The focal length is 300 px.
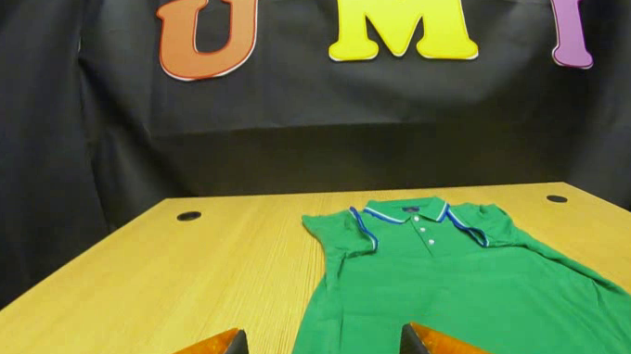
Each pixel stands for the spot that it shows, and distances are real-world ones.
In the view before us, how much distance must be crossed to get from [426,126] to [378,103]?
0.385 feet

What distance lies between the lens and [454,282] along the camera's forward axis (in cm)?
30.4

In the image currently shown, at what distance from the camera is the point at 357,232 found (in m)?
0.44

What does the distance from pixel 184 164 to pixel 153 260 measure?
31.8 cm

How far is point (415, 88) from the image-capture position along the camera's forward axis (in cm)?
57.3

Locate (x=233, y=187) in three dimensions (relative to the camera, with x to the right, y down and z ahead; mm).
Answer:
(-188, 26, 661)

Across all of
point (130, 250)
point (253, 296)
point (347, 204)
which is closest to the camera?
point (253, 296)

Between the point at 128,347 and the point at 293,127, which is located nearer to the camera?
the point at 128,347

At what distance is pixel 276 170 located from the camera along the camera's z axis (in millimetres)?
645

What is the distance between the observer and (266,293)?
31.7 cm

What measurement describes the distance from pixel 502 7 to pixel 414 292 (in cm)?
71.0

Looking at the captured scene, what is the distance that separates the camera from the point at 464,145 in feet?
1.96

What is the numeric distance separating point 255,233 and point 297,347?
0.27 metres

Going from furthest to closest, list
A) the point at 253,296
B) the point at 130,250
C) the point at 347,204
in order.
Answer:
the point at 347,204
the point at 130,250
the point at 253,296

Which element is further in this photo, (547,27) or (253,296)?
(547,27)

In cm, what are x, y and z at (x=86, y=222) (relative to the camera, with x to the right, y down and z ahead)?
(-60.9, 12.3, 60.8)

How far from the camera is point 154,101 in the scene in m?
0.61

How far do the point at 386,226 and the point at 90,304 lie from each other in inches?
18.29

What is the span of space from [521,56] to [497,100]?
0.483ft

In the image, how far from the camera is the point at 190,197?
67.8 cm

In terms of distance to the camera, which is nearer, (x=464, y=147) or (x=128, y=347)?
(x=128, y=347)

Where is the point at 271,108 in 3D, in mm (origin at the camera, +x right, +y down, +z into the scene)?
(-93, -164, 607)

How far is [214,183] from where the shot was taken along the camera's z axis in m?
0.66
